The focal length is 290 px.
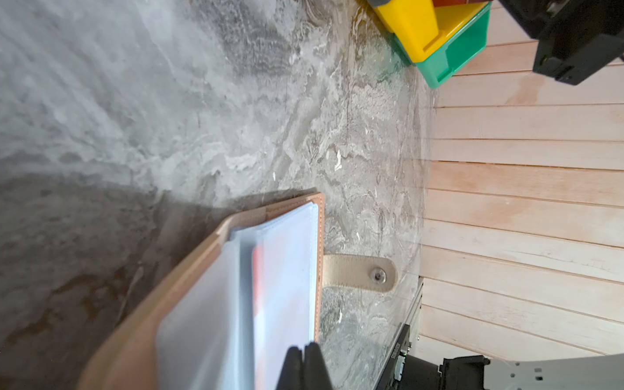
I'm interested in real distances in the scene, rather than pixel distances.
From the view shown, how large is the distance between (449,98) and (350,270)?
64.9 centimetres

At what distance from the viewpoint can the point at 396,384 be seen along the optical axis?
47.1 cm

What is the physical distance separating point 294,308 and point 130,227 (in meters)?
0.09

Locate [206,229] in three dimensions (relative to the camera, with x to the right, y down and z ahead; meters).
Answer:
(-0.039, 0.012, 0.108)

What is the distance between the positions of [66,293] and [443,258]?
0.79 metres

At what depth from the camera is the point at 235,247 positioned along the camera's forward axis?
0.11m

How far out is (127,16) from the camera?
0.249 ft

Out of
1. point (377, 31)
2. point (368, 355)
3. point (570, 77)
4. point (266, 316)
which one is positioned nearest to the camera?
point (266, 316)

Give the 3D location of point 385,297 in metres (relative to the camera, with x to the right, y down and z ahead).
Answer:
(0.095, 0.125, 0.392)

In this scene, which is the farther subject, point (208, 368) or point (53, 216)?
point (208, 368)

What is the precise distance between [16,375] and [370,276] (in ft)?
0.54

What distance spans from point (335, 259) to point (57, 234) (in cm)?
15.3

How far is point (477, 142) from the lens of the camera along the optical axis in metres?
0.69

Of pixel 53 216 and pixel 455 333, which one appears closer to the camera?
pixel 53 216

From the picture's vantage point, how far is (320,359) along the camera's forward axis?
0.283ft

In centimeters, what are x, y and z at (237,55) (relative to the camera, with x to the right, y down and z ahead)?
(-2.9, -5.0, 11.2)

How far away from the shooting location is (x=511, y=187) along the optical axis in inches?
26.36

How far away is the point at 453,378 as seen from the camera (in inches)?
17.30

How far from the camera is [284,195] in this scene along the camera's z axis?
0.497 feet

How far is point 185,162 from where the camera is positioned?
97 millimetres

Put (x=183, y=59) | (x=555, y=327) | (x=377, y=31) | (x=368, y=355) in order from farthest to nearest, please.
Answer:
1. (x=555, y=327)
2. (x=368, y=355)
3. (x=377, y=31)
4. (x=183, y=59)

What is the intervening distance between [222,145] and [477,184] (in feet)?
2.36

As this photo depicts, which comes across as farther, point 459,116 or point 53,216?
point 459,116
